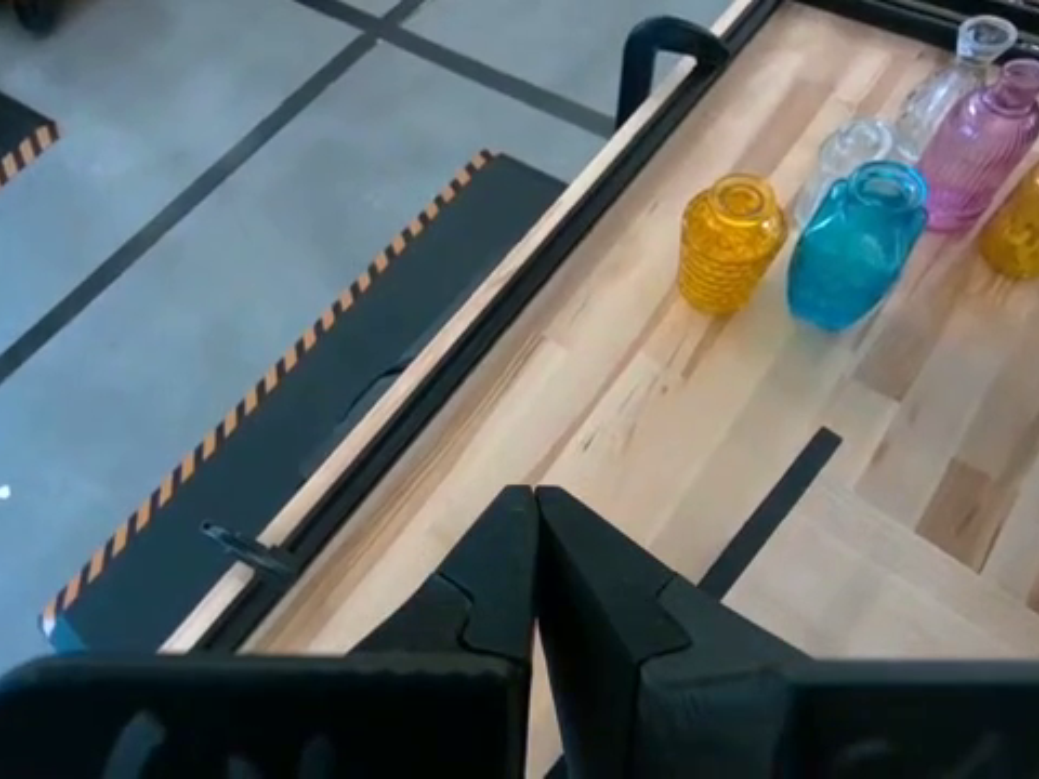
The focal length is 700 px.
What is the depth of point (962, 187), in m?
0.530
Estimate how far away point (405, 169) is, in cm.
186.0
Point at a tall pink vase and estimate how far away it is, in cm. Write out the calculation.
Location: (988, 130)
Opposite edges: (947, 118), (1014, 165)
Size in the image = sqrt((1014 - 947)^2 + (165 - 118)^2) = 82 px
Actual size ≈ 5.9 cm
Depth = focal length * actual size / size in the image = 700 * 5.9 / 82 = 50.4 cm
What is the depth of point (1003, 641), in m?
0.295
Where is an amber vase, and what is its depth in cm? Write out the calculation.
Location: (734, 219)
Opposite edges: (727, 312), (739, 176)
Size in the image = sqrt((739 - 727)^2 + (312 - 176)^2) = 137 px
Actual size ≈ 10.2 cm
Depth = focal length * actual size / size in the image = 700 * 10.2 / 137 = 52.1 cm
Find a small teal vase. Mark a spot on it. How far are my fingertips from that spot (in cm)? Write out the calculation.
Where the fingertips would meet: pixel (541, 517), depth ≈ 11.0 cm
Small teal vase: pixel (864, 230), depth ≈ 44.8 cm
Forward = object depth - fingertip depth = 44.8 - 11.0 = 33.8 cm
Right of the fingertips ≈ 24.0 cm
Down from the fingertips ≈ -12.5 cm
Straight-line distance = sqrt(forward^2 + right^2 + down^2) = sqrt(33.8^2 + 24.0^2 + (-12.5)^2) = 43.3 cm
